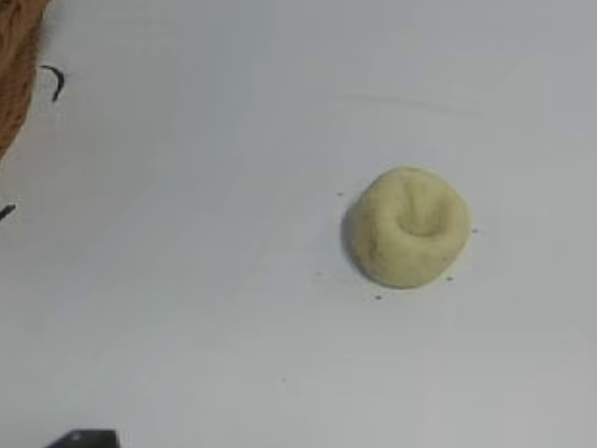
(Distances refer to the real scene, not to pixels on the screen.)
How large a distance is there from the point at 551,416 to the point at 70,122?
30.9cm

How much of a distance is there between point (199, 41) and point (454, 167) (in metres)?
0.189

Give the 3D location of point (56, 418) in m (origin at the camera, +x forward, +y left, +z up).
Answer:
(0.426, 0.098, -0.080)

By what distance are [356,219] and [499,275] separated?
0.075 m

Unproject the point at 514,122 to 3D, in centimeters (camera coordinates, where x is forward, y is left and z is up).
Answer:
(56.1, -12.4, 5.9)

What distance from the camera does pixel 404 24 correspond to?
2.092 feet

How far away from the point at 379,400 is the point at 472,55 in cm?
27.0

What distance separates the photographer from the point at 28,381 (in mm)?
441

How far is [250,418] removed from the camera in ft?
1.386

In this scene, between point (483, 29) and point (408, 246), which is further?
point (483, 29)

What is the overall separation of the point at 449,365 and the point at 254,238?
0.121 m

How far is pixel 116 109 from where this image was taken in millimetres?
576

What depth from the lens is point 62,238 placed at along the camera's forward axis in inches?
19.73

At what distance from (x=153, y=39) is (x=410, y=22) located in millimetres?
161

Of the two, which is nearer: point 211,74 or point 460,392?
point 460,392

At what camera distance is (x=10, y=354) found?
1.481 ft

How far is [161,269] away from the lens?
19.07 inches

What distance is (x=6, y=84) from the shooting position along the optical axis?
0.523 metres

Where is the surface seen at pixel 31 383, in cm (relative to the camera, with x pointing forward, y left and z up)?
(44.0, 11.2, -6.8)

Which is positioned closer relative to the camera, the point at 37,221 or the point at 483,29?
the point at 37,221

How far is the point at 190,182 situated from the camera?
529mm
